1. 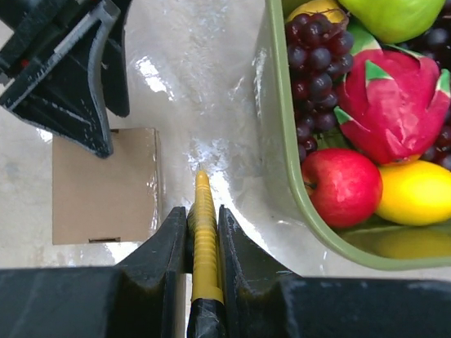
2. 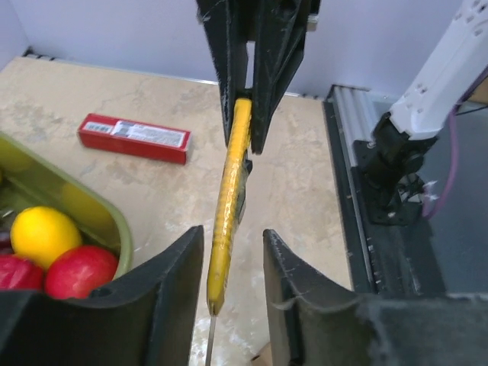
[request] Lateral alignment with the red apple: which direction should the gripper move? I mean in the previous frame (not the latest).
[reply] right
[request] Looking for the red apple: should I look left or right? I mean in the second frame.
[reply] left
